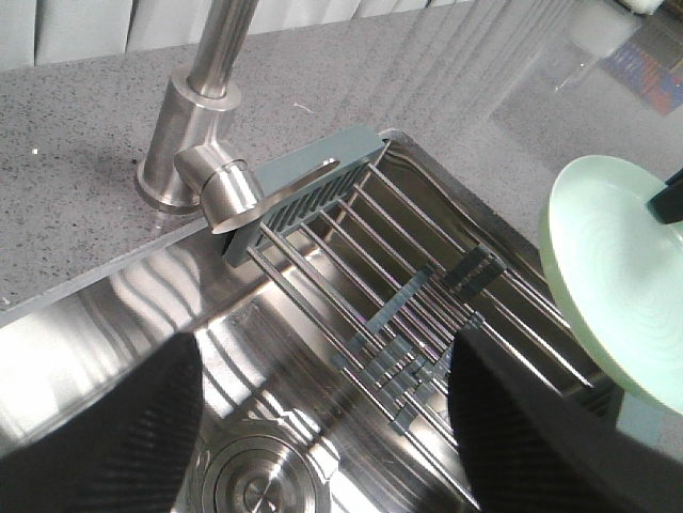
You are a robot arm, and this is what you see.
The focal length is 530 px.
Relative to my fingers, the plain pale mint-green plate is on my right.
The forward distance from the fingertips along the approach axis to the plain pale mint-green plate is twenty-six centimetres.
